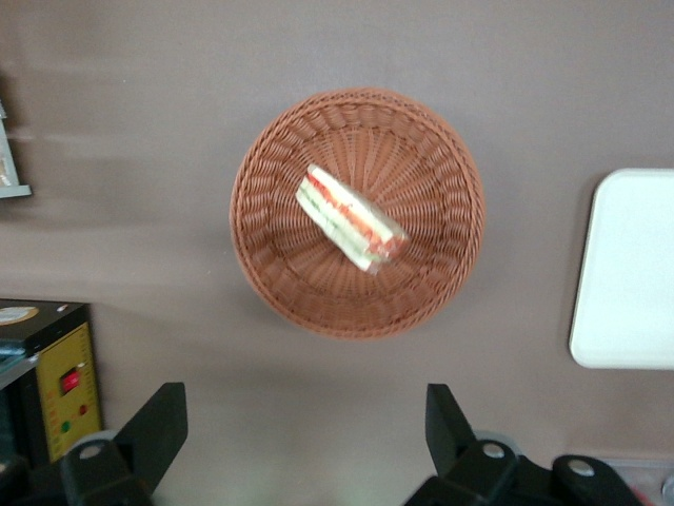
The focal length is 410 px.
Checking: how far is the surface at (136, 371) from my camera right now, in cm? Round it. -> 59 centimetres
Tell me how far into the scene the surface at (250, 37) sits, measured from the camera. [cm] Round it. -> 48 centimetres
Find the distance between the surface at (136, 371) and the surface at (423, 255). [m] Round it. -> 0.44 metres
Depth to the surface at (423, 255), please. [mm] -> 522 millimetres
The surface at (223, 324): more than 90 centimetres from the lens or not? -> Nope
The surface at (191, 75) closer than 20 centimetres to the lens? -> Nope
